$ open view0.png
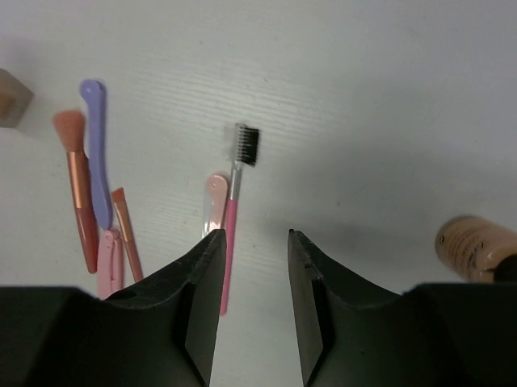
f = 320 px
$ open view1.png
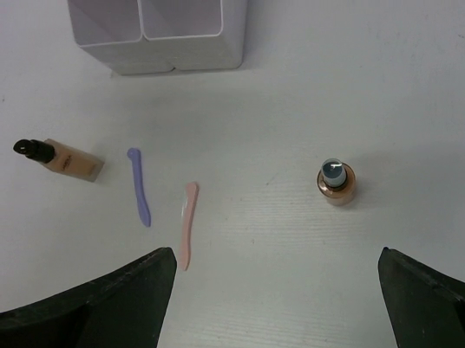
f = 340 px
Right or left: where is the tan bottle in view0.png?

right

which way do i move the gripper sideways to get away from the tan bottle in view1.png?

right

